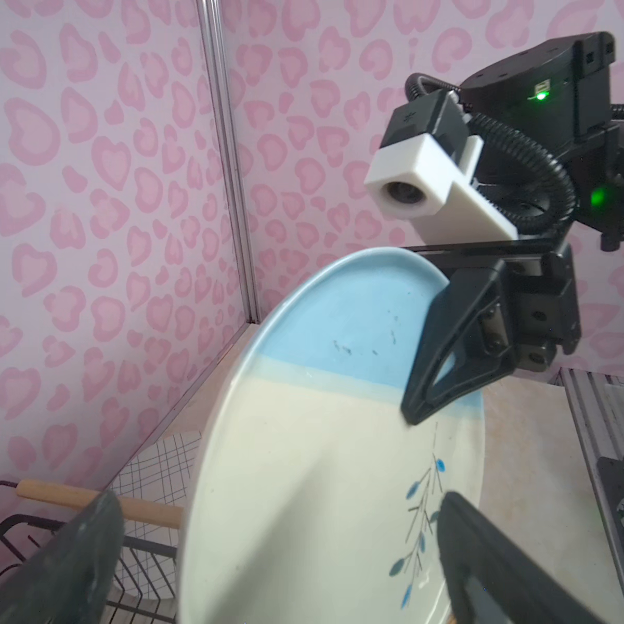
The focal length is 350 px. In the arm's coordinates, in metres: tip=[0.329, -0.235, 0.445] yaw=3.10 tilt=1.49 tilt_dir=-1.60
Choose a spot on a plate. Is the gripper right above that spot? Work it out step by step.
Plate: pixel (311, 542)
Going straight down, the gripper lands at: (288, 613)
Error right in the image ≈ 0.010 m
Error up in the image ≈ 0.019 m
Image right, in the arm's axes = (cos(yaw), sin(yaw)) = (cos(3.10), sin(3.10)) = (-0.999, 0.042)
Image up, in the arm's axes = (-sin(yaw), cos(yaw)) = (-0.042, -0.999)
Move = error right × image right + error up × image up = 0.010 × (-0.999, 0.042) + 0.019 × (-0.042, -0.999) = (-0.011, -0.019) m
New position = tip + move = (0.329, -0.235) + (-0.011, -0.019) = (0.318, -0.254) m
Length of the move = √((-0.011)² + (-0.019)²) = 0.022 m
Lined up (within 0.02 m)? 0.022 ≥ 0.02, so no
